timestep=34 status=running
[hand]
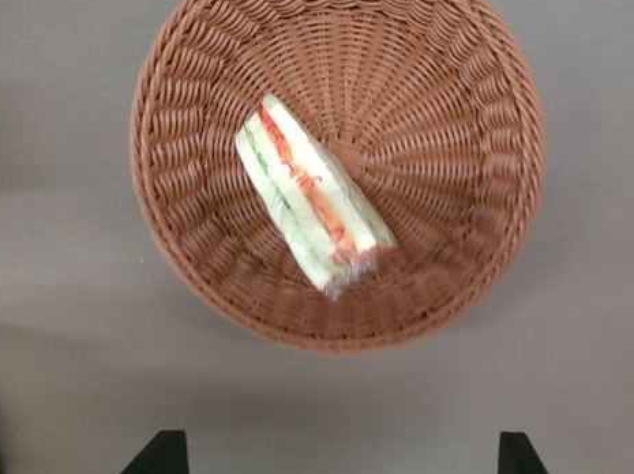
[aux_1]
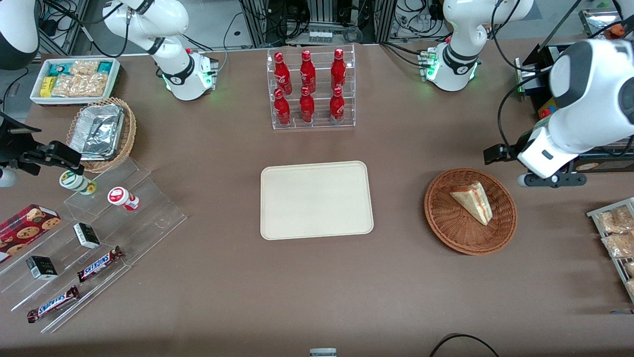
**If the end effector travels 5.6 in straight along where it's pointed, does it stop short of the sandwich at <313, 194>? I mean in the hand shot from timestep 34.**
yes

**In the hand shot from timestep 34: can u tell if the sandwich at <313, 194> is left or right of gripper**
My answer: left.

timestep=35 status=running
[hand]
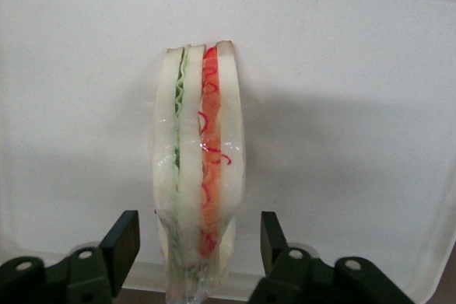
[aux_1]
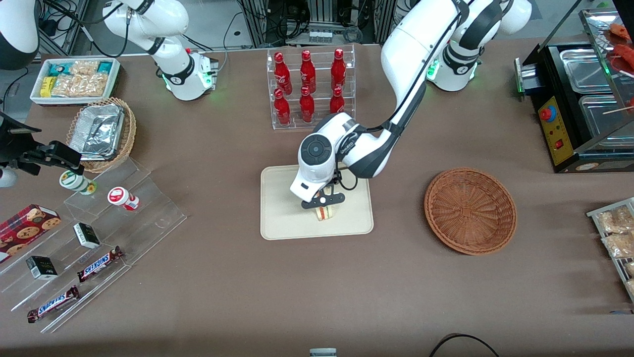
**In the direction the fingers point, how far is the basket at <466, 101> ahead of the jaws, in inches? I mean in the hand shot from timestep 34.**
Looks like 10.6 in.

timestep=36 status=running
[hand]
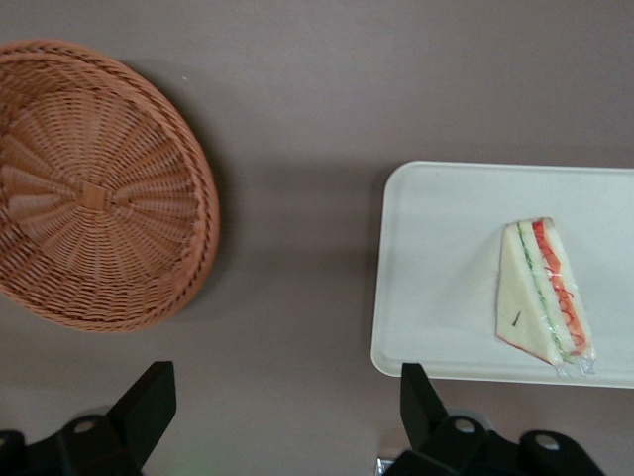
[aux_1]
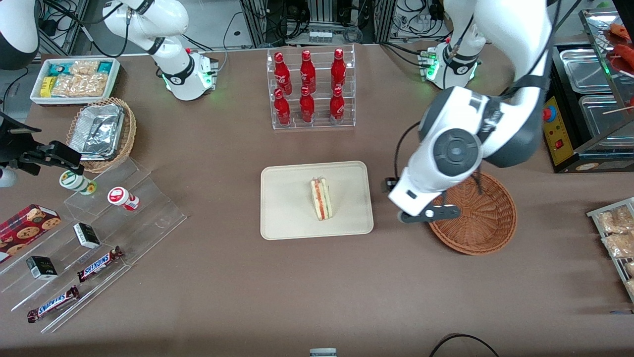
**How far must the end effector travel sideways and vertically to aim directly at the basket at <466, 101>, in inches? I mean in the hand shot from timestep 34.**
You'd go 3.0 in to the right and 5.5 in up.

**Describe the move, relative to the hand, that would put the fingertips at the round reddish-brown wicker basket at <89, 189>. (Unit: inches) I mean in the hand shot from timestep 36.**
The move is 9.3 in to the left, 2.7 in up and 10.6 in forward.

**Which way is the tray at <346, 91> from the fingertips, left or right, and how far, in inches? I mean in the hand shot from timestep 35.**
Probably 4.0 in to the right.

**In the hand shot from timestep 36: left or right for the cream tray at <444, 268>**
I'd say right.

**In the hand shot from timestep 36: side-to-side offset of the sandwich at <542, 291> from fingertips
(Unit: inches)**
For the sandwich at <542, 291>: 9.2 in to the right.

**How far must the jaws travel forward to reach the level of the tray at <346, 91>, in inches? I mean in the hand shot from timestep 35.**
The tray at <346, 91>: 2.6 in.

